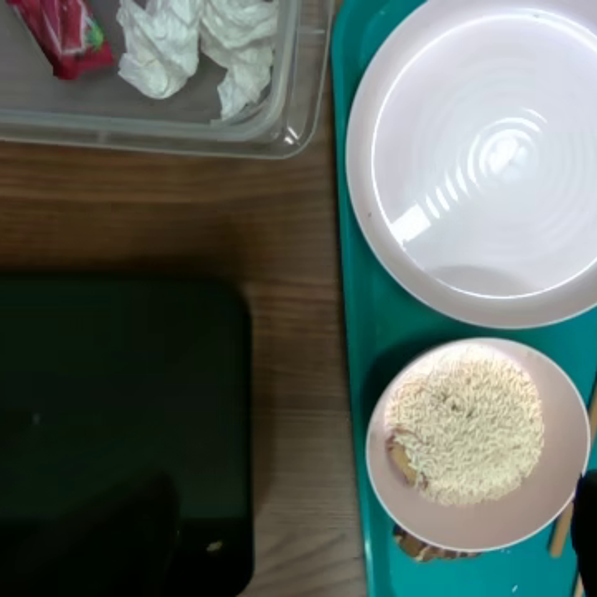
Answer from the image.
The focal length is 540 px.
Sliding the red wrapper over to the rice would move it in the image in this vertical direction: down.
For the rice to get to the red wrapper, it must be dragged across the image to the left.
